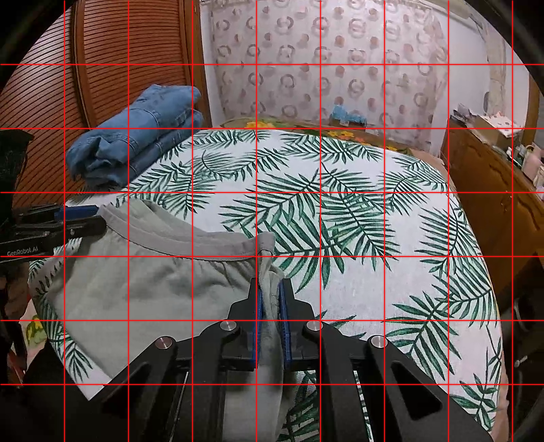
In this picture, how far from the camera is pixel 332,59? about 131.0cm
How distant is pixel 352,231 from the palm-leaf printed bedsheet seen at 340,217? about 2.1cm
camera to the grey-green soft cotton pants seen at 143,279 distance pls about 13.9cm
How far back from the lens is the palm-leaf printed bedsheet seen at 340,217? about 20.4cm
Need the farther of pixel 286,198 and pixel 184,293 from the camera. pixel 286,198
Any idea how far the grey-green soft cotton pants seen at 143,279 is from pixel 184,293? about 3.7cm
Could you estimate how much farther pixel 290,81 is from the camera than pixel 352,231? about 138.6cm
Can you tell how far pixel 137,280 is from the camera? about 13.7cm
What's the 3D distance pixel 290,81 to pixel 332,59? about 45.4cm
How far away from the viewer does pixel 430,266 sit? about 15.4cm
